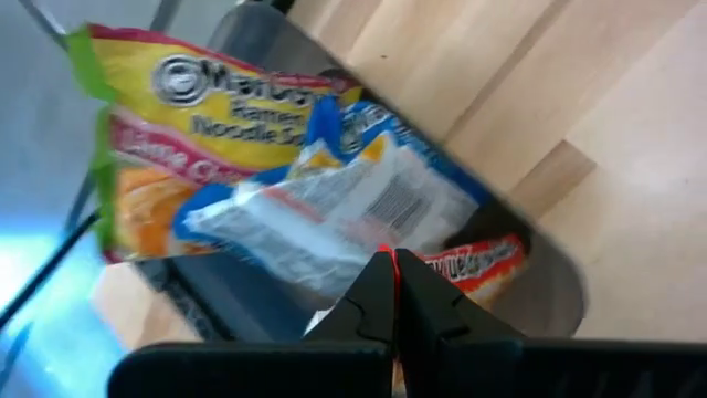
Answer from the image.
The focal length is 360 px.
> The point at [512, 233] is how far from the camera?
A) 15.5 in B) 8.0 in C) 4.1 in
B)
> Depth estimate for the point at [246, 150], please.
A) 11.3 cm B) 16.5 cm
B)
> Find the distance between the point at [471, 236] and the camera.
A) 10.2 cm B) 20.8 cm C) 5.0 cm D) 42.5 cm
B)
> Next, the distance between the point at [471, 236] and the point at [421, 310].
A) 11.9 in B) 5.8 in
B)
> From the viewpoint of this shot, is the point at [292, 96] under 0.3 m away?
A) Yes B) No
A)
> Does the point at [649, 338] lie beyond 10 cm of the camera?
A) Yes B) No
A)
